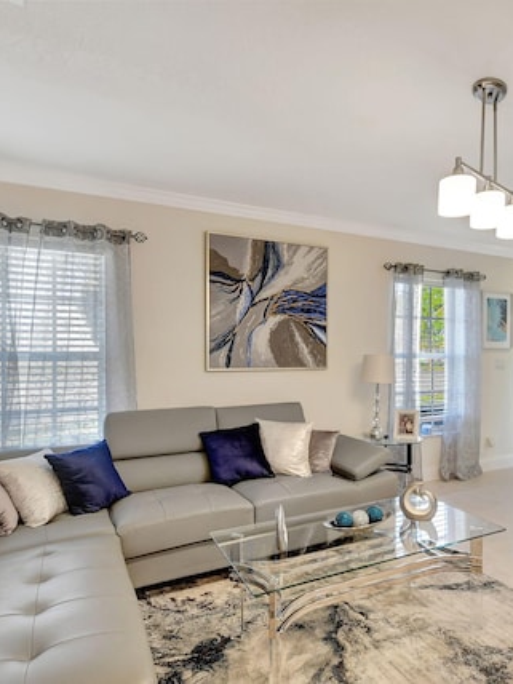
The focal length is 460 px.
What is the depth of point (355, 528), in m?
2.400
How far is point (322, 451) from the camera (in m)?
3.428
